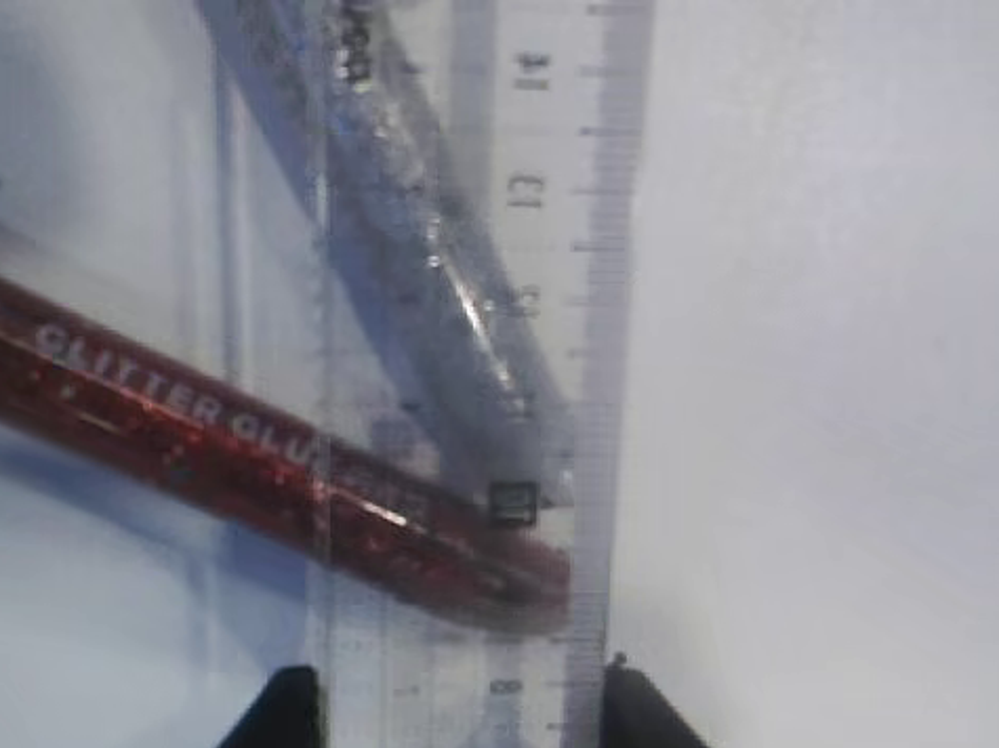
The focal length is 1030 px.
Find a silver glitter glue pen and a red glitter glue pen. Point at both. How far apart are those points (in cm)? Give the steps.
Silver glitter glue pen: pixel (400, 200), depth ≈ 10.3 cm
Red glitter glue pen: pixel (167, 421), depth ≈ 11.0 cm
Difference across the image ≈ 3.3 cm
Depth difference = 11.0 - 10.3 = 0.7 cm
Total distance = √(difference across the image² + depth difference²) = √(3.3² + 0.7²) = 3.4 cm
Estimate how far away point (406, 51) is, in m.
0.10
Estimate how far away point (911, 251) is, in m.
0.12
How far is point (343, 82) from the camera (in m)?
0.10
